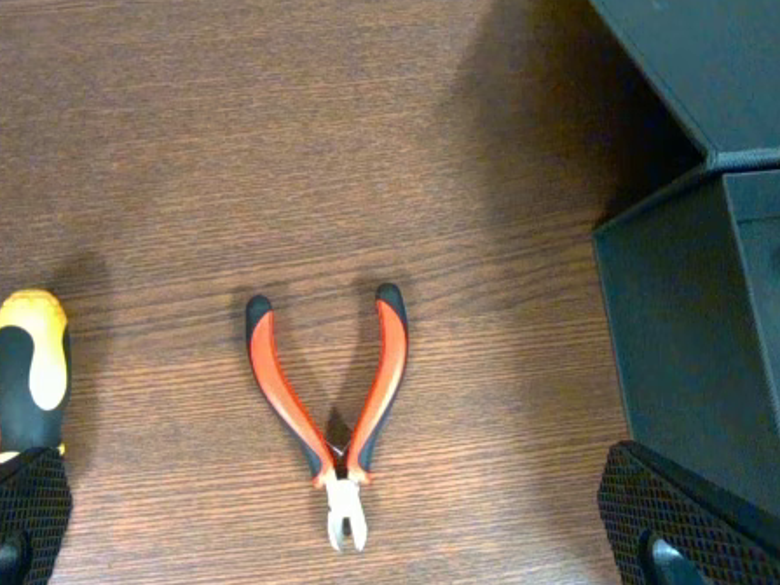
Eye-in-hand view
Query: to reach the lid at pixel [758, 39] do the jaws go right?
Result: Yes.
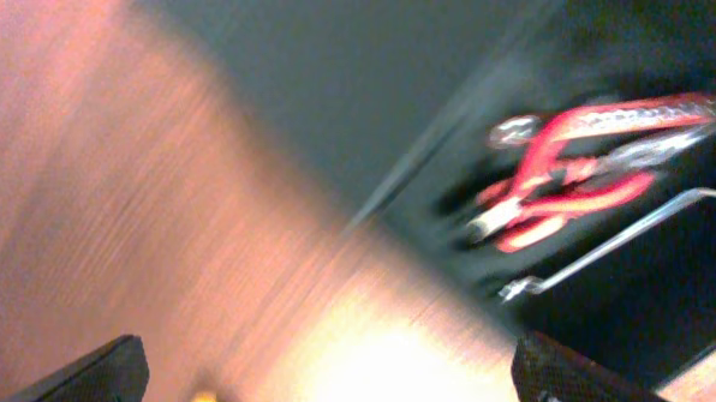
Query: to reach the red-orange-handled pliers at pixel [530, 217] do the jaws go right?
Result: Yes.
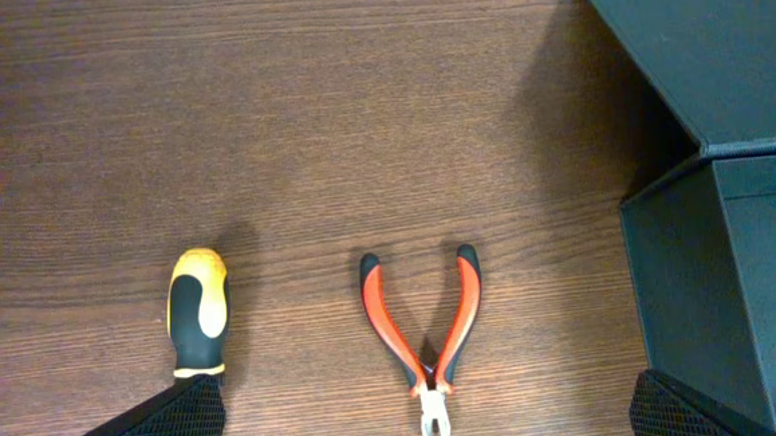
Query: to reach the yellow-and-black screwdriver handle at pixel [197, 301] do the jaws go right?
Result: No.
